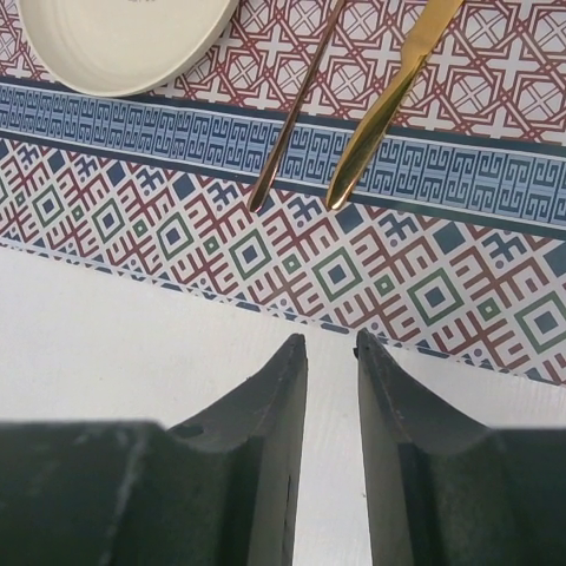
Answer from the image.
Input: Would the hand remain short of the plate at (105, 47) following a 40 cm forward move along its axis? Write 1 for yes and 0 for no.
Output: 0
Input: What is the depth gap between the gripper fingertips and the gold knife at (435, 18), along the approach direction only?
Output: approx. 21.6 cm
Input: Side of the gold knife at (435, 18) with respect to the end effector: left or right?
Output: right
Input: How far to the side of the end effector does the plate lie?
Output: left: 17.2 cm
